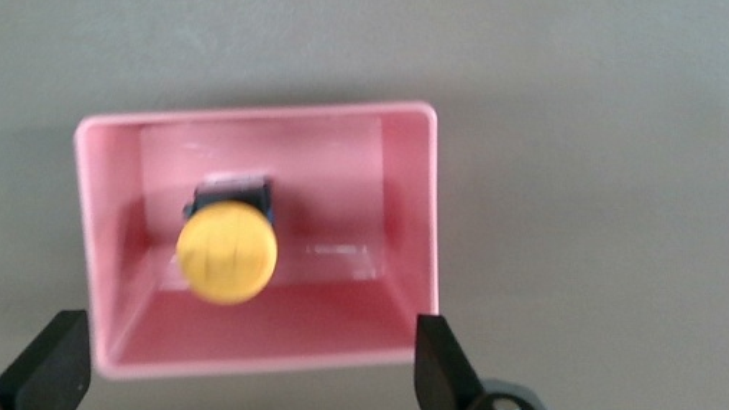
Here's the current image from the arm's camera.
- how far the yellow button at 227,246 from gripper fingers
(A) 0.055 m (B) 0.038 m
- A
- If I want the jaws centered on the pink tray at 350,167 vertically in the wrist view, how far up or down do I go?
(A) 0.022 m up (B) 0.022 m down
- A
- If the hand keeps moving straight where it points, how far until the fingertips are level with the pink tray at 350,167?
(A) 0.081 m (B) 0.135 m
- B
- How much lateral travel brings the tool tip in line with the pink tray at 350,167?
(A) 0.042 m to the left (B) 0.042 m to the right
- B
